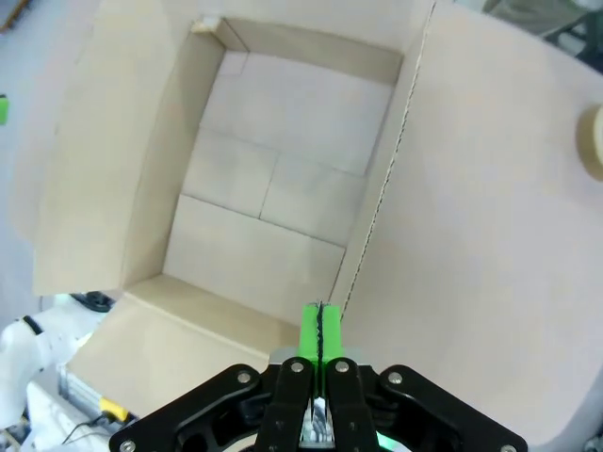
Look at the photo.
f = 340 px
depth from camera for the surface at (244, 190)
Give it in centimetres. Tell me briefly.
The surface at (244, 190) sits about 45.0cm away.
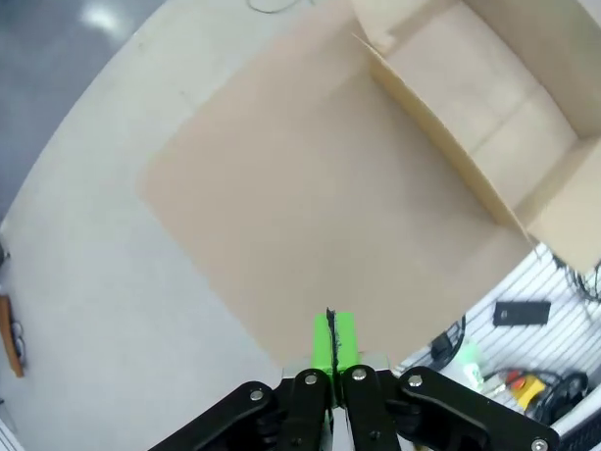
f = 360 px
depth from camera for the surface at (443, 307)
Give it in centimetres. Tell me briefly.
The surface at (443, 307) sits about 58.5cm away.
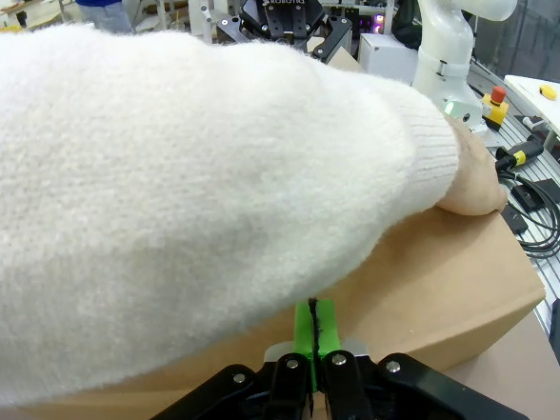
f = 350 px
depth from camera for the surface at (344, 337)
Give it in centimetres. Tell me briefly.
The surface at (344, 337) sits about 16.2cm away.
